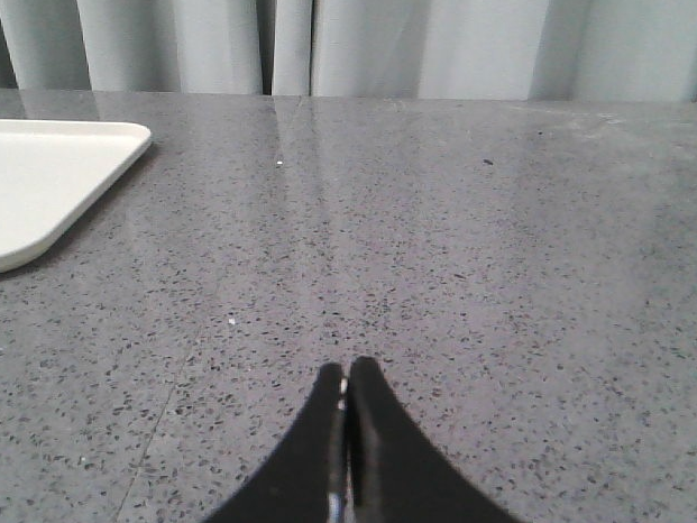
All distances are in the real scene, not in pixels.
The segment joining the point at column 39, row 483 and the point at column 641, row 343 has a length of 23.6 centimetres.
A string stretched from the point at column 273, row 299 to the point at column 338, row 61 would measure 38.9 centimetres.
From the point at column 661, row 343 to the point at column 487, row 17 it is 43.5 centimetres.
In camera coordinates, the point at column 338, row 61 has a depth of 58.1 centimetres.
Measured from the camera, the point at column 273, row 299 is 26.7 centimetres away.
